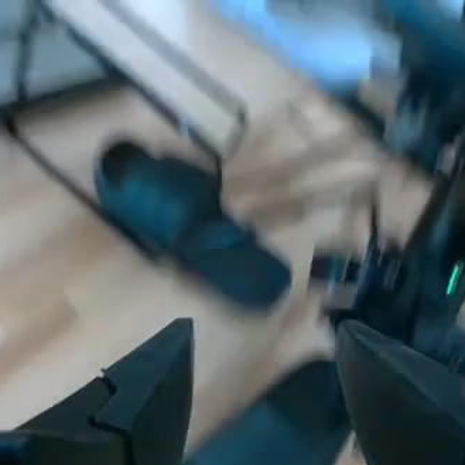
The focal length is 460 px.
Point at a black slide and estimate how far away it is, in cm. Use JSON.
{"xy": [157, 192], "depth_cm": 42.8}
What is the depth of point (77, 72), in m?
0.53
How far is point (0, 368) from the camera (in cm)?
33.4
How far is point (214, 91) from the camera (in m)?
0.35
